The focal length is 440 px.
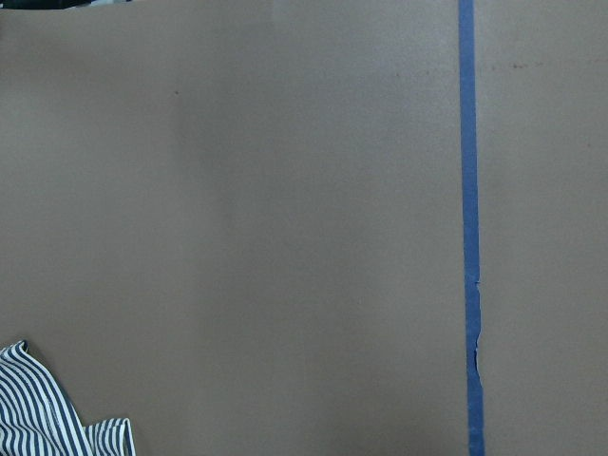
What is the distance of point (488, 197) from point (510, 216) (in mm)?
19

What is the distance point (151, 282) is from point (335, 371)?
6.02 inches

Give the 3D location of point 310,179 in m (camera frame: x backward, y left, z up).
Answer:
(-0.322, -0.004, 0.035)

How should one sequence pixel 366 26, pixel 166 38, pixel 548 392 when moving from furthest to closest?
pixel 166 38 > pixel 366 26 > pixel 548 392

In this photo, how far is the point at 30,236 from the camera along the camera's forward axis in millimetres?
352

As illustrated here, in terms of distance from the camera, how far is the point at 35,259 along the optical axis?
35.0 centimetres

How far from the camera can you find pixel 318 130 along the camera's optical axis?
1.062 feet

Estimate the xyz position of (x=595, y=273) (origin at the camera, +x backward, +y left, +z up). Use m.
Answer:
(-0.288, -0.191, -0.031)

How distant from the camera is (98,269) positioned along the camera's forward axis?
0.34 meters

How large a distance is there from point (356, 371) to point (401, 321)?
0.05 m

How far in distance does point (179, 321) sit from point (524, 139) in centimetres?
27.9

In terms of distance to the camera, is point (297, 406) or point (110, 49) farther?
point (110, 49)

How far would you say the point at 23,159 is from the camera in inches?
14.13

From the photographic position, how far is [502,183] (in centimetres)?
30.1

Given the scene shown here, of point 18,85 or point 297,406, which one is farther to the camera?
point 18,85

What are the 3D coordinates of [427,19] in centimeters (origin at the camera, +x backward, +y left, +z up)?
(-31.7, -8.9, 15.0)

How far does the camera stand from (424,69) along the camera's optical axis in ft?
1.03

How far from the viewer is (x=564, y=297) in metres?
0.29

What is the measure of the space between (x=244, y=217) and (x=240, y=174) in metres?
0.03

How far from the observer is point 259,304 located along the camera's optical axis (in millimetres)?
321

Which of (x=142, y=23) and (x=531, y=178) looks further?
(x=142, y=23)

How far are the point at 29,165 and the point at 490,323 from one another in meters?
0.37

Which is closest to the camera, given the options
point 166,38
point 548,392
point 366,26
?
point 548,392
